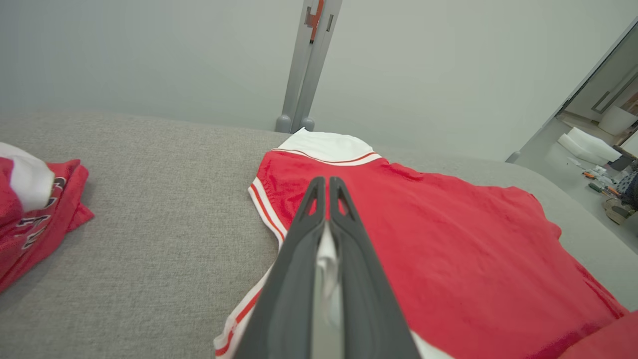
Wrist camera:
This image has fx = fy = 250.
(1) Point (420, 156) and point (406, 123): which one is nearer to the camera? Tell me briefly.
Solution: Going with point (420, 156).
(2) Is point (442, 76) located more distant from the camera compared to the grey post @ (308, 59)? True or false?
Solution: True
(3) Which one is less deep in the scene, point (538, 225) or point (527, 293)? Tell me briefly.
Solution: It's point (527, 293).
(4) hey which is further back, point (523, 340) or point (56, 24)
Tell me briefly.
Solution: point (56, 24)
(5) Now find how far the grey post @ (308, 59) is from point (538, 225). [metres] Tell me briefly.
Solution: About 0.545 meters, straight-line.
